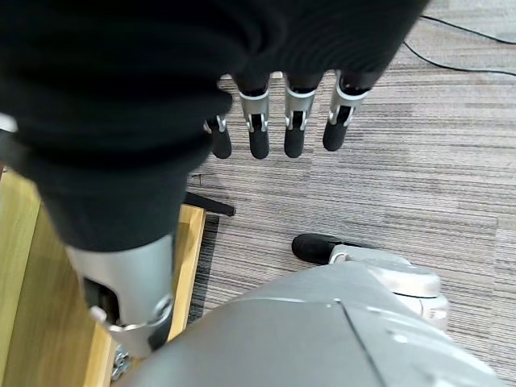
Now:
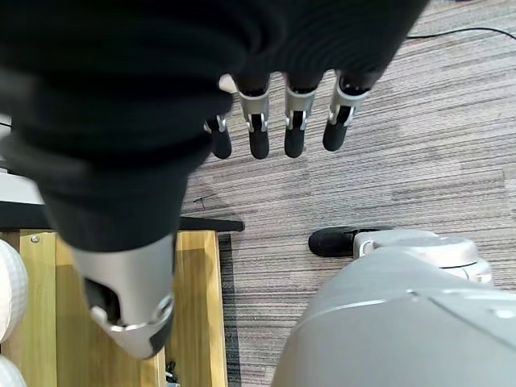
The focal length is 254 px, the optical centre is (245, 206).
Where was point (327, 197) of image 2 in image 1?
[321, 203]
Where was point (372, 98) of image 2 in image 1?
[389, 117]
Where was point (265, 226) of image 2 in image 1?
[255, 217]
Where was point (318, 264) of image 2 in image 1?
[296, 265]
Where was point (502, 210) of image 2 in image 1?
[486, 258]
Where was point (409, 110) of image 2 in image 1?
[422, 137]
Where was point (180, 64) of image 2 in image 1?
on the gripper
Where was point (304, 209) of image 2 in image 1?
[296, 209]
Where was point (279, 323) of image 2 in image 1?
hidden
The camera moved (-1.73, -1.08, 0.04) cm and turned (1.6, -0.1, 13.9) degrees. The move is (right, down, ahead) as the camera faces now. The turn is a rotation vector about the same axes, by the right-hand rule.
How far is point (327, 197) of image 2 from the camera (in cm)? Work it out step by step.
In image 1: (321, 203)
Lens distortion: small
With the camera's turn undone = (321, 203) rotated by (-1.6, 0.1, -13.9) degrees = (319, 192)
Parallax in x = 319 − 327 = -8 px, too small to triangulate
Depth by eye ≈ 59.0 cm
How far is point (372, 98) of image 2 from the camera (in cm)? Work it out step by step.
In image 1: (389, 117)
Lens distortion: small
With the camera's turn undone = (389, 117) rotated by (-1.6, 0.1, -13.9) degrees = (363, 93)
Parallax in x = 363 − 372 = -9 px, too small to triangulate
Depth by eye ≈ 57.7 cm
